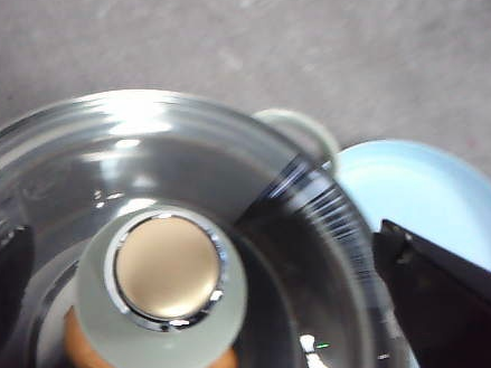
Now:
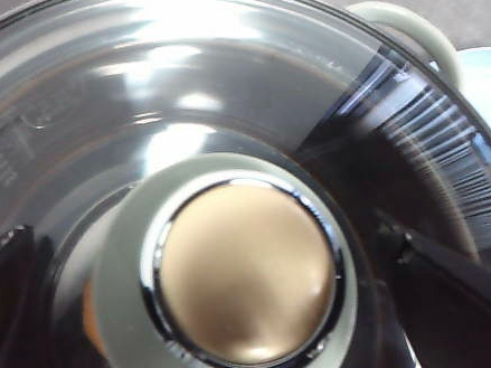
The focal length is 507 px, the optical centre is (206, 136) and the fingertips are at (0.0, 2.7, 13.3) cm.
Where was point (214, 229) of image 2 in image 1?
[148, 244]
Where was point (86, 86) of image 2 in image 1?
[71, 169]
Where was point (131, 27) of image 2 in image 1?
[105, 126]
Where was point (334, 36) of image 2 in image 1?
[246, 133]
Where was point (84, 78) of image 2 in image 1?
[70, 163]
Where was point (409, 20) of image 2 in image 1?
[302, 122]
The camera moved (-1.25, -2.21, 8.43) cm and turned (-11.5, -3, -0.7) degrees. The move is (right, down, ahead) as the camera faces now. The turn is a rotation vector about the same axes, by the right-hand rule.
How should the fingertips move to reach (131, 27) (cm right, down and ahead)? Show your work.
Match in image 1: (105, 126)
Lens distortion: small
With the camera's turn undone = (105, 126) rotated by (11.5, 3, 0.7) degrees = (131, 22)
Shift in y = 22 - 27 = -5 px, too small to triangulate
Depth ~ 19.5 cm
Right of the camera = (x - centre x) * depth / focal length = (131 - 206) * 19.5 / 507 = -2.9 cm
Down from the camera = (y - centre y) * depth / focal length = (27 - 136) * 19.5 / 507 = -4.2 cm
Offset = (right, down, depth) - fingertips = (-2.9, -4.2, 19.5) - (0.0, 2.7, 13.3) = (-2.9, -6.9, 6.2) cm
Between the fingers? no
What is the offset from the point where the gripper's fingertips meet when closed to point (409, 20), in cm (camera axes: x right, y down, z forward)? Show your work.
Match in image 1: (302, 122)
Lens distortion: small
With the camera's turn undone = (302, 122) rotated by (11.5, 3, 0.7) degrees = (334, 19)
Shift in x = 334 - 409 = -75 px
Pixels from centre = 334 - 206 = 128 px
Depth = (focal length * move right - pixels from centre * move ahead) / shift = (507 * (-1.25) - 128 * 8.43) / (-75) = (-633.75 - 1079.04) / (-75) = -1712.79 / (-75) = 22.8 cm
Right of the camera = (x - centre x) * depth / focal length = (409 - 206) * 22.8 / 507 = 9.1 cm
Down from the camera = (y - centre y) * depth / focal length = (20 - 136) * 22.8 / 507 = -5.2 cm
Offset = (right, down, depth) - fingertips = (9.1, -5.2, 22.8) - (0.0, 2.7, 13.3) = (9.1, -7.9, 9.5) cm
Between the fingers? no
